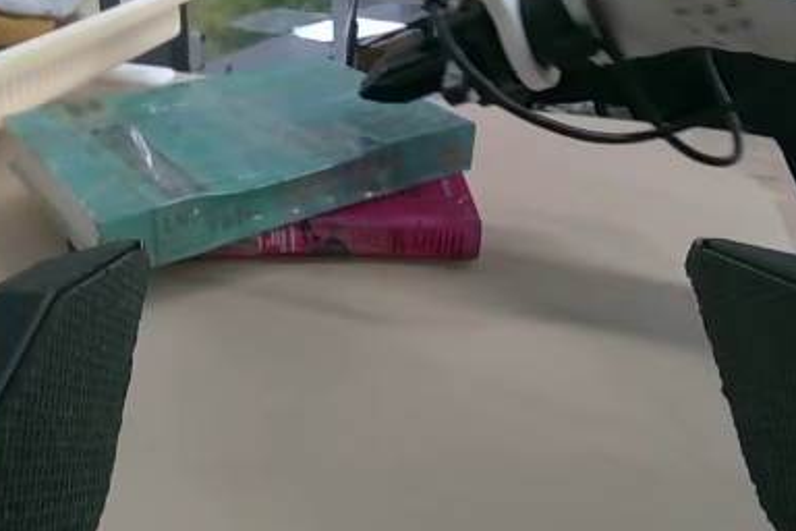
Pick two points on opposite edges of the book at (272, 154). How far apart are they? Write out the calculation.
Physical span ≈ 24.6 cm
Edge pixels: (41, 196), (469, 120)
Span in pixels = √((469 - 41)² + (196 - 120)²) = 435 px
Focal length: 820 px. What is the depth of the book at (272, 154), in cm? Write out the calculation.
Distance = focal length × physical span / span in pixels = 820 × 24.6 / 435 = 46.4 cm
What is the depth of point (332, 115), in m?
0.494
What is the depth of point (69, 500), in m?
0.075
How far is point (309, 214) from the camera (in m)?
0.436
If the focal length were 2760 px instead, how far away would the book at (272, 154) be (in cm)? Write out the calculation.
Distance = focal length × physical span / span in pixels = 2760 × 24.6 / 435 = 156.1 cm
